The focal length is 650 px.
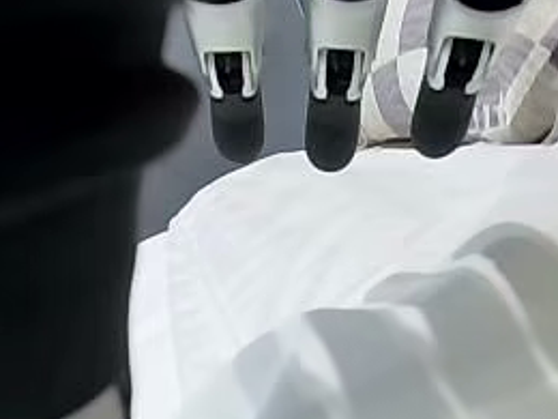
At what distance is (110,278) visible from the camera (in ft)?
0.199

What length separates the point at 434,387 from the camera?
7.60 inches

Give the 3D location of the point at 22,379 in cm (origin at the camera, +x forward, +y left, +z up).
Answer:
(5.8, 2.3, -1.5)

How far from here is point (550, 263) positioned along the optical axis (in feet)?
0.685

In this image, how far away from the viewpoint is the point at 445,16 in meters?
0.151

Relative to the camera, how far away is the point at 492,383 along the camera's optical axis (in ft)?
0.616

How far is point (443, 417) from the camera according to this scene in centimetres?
18.4

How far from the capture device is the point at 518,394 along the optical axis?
18.2cm

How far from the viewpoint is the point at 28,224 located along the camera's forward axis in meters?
0.053

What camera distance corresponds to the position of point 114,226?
60 mm
